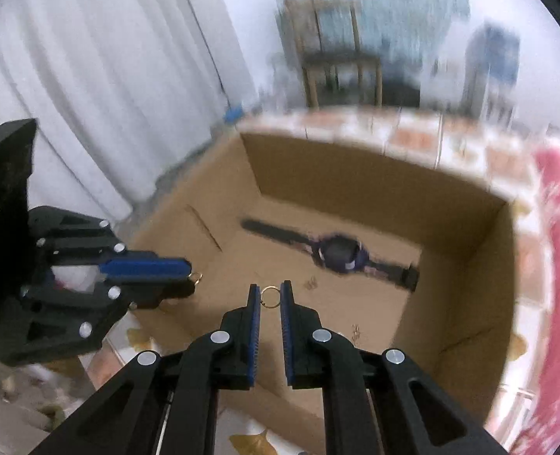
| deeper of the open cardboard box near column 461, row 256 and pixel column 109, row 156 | pixel column 109, row 156 |
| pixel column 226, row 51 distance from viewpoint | 121.3 cm |
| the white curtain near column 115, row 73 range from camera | 80.1 cm |
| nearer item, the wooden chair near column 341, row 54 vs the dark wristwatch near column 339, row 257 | the dark wristwatch |
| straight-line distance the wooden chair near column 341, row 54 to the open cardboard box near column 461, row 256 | 119.2 cm |
